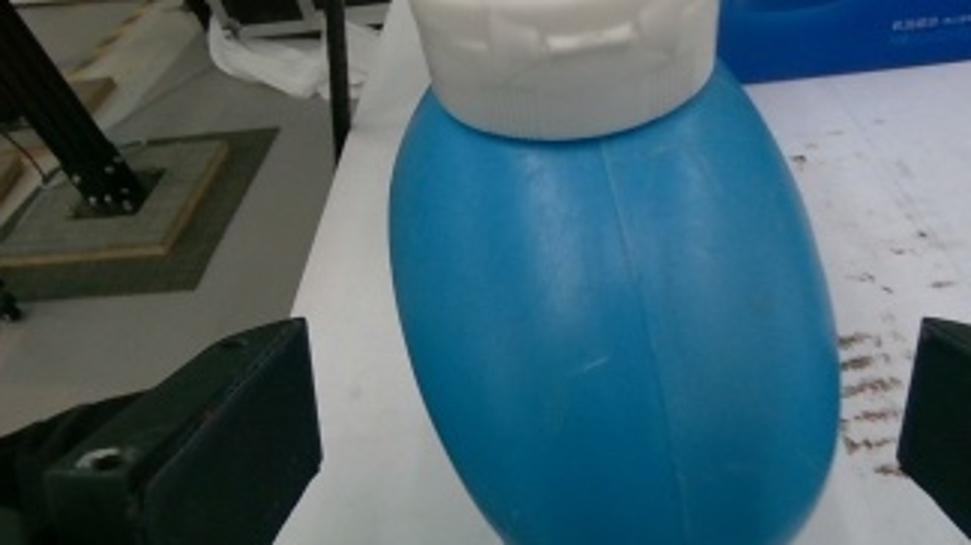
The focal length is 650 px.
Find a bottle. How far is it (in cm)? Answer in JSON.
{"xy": [612, 354], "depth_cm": 6.1}
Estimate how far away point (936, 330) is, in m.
0.09
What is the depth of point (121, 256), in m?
1.43
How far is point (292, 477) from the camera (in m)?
0.09
